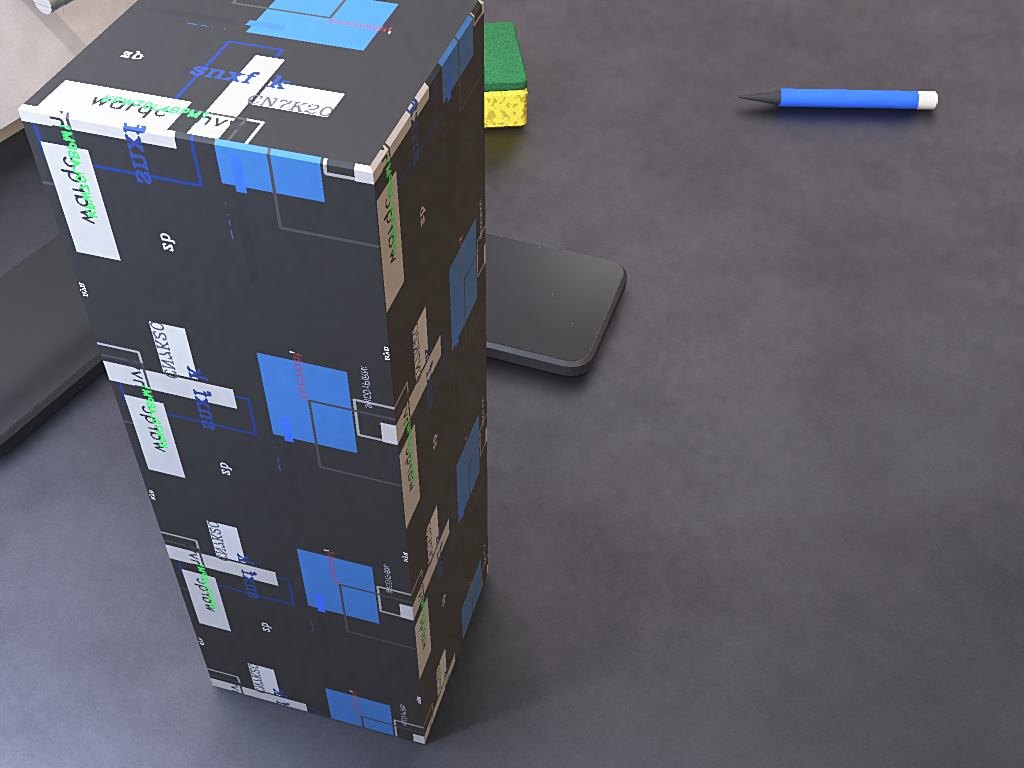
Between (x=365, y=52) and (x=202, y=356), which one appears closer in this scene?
(x=365, y=52)

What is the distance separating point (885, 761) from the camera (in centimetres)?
34.3

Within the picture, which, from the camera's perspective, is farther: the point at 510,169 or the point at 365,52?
the point at 510,169

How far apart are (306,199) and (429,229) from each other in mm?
37

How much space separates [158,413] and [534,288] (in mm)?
240

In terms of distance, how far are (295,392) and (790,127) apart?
41.2 cm

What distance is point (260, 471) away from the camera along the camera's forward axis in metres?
0.270

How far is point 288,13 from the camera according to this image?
237 millimetres

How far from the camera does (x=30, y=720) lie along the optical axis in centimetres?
34.9

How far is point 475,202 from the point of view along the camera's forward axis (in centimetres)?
27.1

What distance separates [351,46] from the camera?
0.746ft

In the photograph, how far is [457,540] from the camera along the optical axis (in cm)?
33.0

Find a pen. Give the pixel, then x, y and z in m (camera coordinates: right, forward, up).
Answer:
(847, 98), at (0.174, 0.593, 0.148)

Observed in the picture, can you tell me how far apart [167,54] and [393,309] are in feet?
0.219

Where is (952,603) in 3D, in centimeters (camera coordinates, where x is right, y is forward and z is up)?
(14.8, 38.3, -7.4)

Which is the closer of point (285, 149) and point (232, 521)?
point (285, 149)

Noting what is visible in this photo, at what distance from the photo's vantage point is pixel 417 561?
28.8 cm

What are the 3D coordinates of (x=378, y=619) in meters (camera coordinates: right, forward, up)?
(-0.035, 0.301, -0.062)
